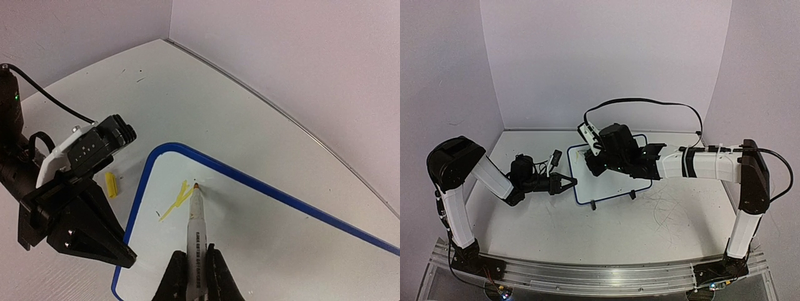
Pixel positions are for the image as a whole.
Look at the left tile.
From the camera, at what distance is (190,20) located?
1.869 feet

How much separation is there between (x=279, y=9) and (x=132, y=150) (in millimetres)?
429

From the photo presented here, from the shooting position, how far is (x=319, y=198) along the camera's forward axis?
36.3 centimetres

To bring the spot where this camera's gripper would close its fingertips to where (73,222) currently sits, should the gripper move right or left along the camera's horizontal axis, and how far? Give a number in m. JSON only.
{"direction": "left", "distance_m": 0.102}

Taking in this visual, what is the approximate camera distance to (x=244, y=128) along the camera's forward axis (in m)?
0.44

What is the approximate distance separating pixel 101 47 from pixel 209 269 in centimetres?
61.2

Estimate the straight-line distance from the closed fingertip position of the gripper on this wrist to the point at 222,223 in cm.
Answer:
5.3

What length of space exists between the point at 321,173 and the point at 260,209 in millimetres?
347

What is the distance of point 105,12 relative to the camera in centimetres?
44.4

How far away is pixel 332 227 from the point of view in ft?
0.41

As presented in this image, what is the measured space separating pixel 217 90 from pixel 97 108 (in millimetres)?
280

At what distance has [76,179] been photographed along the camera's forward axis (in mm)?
176

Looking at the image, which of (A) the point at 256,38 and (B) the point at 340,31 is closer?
(B) the point at 340,31

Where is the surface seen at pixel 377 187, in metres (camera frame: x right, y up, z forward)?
(0.464, -0.093, 0.409)

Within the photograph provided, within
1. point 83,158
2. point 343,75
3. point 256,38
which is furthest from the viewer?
point 256,38

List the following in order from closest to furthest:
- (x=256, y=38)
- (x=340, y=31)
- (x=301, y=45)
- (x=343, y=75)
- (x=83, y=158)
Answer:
1. (x=83, y=158)
2. (x=340, y=31)
3. (x=343, y=75)
4. (x=301, y=45)
5. (x=256, y=38)

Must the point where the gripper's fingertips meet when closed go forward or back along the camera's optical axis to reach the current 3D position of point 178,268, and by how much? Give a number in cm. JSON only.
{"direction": "back", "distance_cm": 2.0}

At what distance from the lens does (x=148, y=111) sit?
0.43 m

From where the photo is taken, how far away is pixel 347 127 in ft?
1.36

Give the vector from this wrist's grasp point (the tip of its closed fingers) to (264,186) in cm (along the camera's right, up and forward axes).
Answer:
(4.2, 2.9, 3.8)

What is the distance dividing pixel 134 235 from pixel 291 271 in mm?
132

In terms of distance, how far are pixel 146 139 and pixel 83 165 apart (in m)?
0.25

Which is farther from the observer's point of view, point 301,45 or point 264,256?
point 301,45

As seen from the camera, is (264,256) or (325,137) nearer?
(264,256)

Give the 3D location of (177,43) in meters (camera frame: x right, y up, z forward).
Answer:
(-0.059, 0.355, 0.652)

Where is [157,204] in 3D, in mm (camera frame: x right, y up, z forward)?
(-28, -39, 154)

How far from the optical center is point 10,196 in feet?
0.89
